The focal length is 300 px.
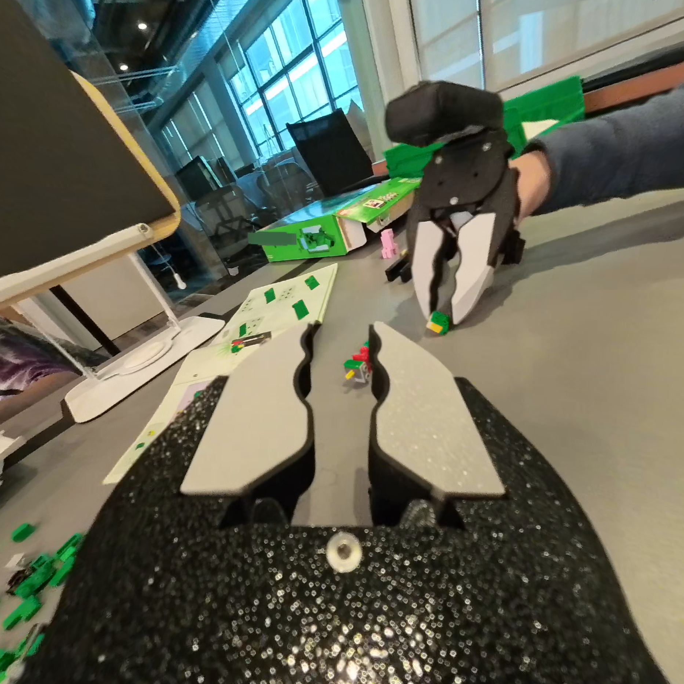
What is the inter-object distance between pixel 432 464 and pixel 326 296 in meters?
0.371

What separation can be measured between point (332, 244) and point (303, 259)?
11.1cm

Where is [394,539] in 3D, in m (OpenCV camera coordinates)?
(0.009, 0.034, 0.051)

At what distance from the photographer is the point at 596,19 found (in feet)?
8.706

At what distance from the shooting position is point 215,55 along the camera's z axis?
4.586m

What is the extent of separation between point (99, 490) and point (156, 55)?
6459mm

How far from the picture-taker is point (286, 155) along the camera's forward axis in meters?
3.770

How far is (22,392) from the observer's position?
2.001ft

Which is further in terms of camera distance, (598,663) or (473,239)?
(473,239)

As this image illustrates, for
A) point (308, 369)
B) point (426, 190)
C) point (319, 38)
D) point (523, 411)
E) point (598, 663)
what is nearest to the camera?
point (598, 663)

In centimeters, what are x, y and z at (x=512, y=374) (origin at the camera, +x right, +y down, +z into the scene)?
(11.9, 2.3, 20.7)

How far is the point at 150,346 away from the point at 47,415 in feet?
0.523

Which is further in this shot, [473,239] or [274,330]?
[274,330]

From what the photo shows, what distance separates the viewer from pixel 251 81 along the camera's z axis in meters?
4.972

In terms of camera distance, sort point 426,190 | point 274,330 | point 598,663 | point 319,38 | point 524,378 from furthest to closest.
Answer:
point 319,38
point 274,330
point 426,190
point 524,378
point 598,663

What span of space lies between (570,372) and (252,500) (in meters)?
0.212

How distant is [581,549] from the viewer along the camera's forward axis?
5.4cm

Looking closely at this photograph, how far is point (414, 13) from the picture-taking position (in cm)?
337.8

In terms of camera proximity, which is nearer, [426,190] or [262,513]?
[262,513]

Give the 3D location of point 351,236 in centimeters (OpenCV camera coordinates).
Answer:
(1.7, -19.3, 54.4)

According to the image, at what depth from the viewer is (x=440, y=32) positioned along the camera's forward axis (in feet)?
10.911

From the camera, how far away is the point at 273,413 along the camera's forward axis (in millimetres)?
81

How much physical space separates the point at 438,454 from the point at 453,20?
4.808 meters
